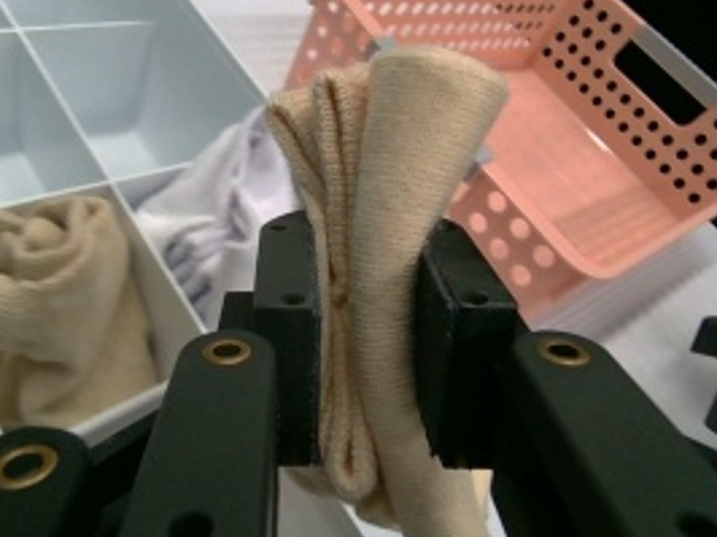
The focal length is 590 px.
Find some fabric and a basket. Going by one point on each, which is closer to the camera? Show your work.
Fabric: at (381, 133), depth ~ 9.0 cm
Basket: at (610, 174), depth ~ 45.0 cm
Compare the depths: 9.0 < 45.0
Closer to the camera: fabric
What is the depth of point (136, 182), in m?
0.20
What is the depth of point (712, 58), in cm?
54.4
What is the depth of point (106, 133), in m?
0.28
